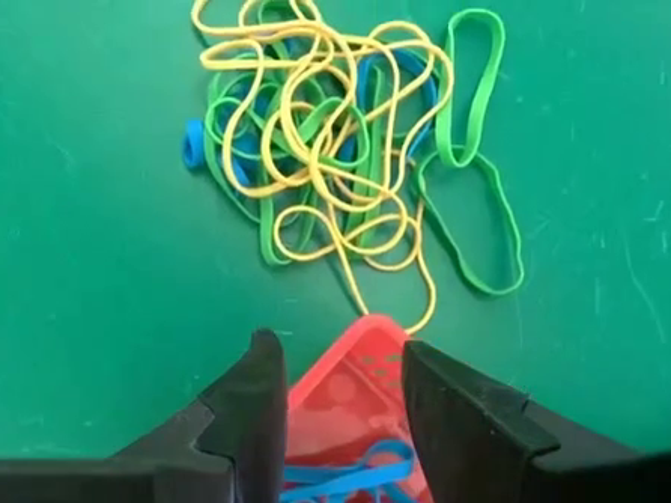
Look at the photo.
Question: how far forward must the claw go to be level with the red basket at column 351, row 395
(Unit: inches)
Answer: 3.1 inches.

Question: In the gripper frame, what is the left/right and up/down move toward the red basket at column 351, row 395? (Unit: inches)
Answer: Right: 0.4 inches, then down: 2.5 inches.

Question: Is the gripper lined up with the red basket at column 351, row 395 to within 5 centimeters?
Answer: No.

